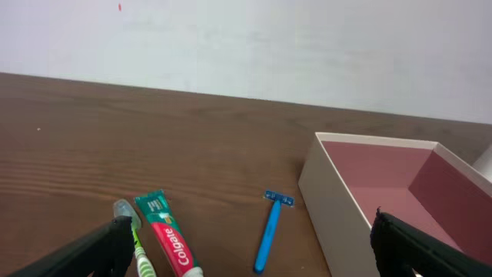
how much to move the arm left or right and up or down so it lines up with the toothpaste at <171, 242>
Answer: 2.9 inches left; 4.9 inches down
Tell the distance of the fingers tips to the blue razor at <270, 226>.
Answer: 8.0 inches
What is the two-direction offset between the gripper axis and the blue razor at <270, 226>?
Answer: 1.0 inches right; 5.6 inches down
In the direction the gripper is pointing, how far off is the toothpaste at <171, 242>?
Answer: 4.0 inches
